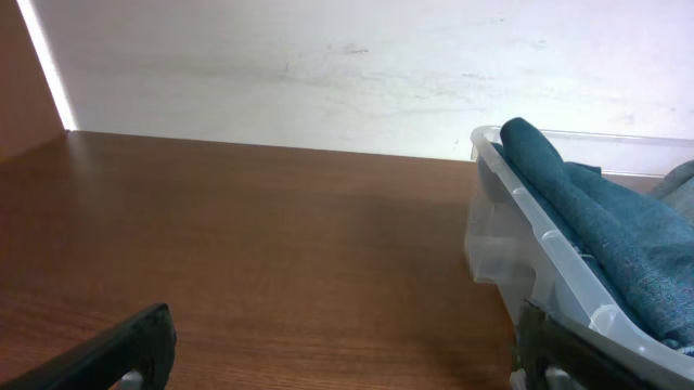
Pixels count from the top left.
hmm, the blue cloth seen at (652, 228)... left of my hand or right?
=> right
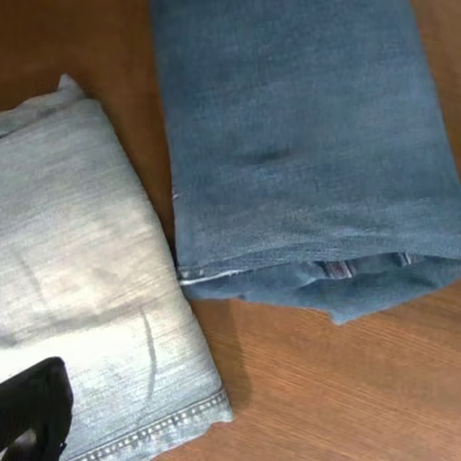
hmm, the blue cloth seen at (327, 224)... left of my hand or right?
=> right
